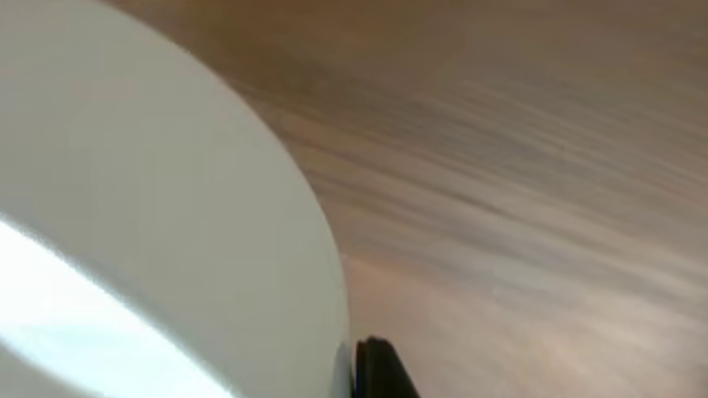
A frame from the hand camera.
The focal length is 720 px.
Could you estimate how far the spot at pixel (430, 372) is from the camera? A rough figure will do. 235 mm.
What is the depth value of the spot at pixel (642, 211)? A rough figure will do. 204 mm.
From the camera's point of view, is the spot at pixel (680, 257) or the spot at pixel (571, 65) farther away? The spot at pixel (680, 257).
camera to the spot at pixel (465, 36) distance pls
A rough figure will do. 179 mm.
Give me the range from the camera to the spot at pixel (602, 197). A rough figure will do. 202 mm.
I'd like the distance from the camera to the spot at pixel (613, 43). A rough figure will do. 179 mm.
